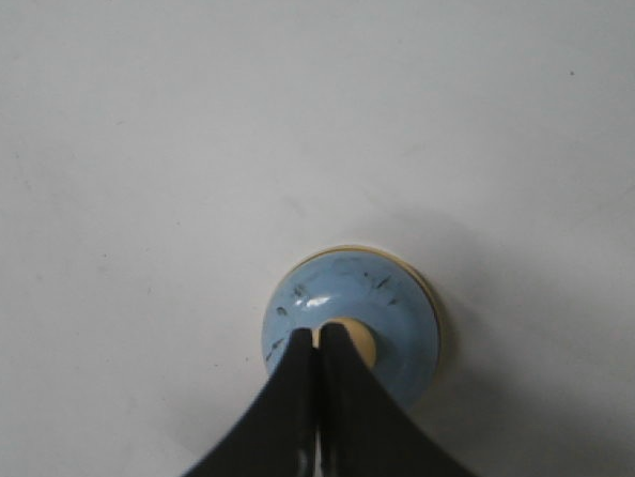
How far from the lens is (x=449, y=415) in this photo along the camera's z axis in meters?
0.193

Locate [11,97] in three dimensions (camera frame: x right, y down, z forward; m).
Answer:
(-0.127, -0.058, 0.219)

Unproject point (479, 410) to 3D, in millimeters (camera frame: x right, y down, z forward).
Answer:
(58, 61, 191)

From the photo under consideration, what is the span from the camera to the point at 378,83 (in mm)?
201

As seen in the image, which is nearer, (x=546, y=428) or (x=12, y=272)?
(x=546, y=428)

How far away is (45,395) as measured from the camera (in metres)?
0.211

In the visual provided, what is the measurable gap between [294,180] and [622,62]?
0.415 feet

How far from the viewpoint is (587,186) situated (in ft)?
0.624

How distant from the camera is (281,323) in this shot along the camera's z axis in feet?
0.550

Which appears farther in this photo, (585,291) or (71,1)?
(71,1)

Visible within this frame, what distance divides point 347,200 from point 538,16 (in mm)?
97

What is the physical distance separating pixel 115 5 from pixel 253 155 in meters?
0.086

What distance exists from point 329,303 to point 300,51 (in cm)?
10.3

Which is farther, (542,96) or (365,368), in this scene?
(542,96)

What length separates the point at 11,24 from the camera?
0.724 feet

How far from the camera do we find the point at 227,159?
207mm

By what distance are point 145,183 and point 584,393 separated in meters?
0.180

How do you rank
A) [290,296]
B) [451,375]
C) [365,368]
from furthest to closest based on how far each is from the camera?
[451,375], [290,296], [365,368]

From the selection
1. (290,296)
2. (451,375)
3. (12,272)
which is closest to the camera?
(290,296)

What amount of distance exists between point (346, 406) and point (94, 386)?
0.160 m

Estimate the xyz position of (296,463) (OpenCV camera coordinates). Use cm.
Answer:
(-0.3, 2.8, 6.7)

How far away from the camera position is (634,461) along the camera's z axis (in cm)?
18.5

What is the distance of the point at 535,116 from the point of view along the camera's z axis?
193 mm
